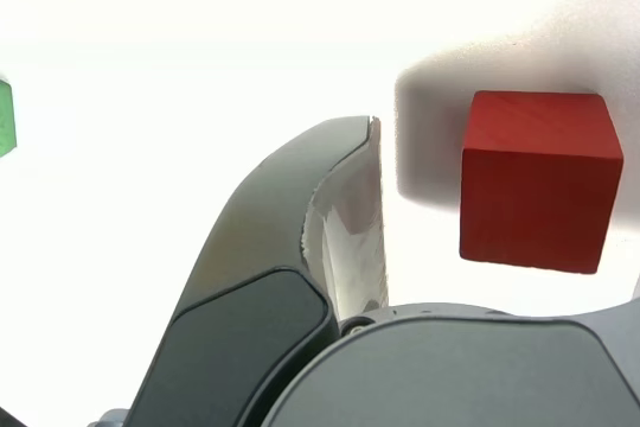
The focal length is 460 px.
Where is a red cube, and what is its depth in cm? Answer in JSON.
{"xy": [543, 160], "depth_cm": 11.9}
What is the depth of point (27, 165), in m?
0.240
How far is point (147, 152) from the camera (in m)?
0.212
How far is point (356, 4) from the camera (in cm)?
15.1
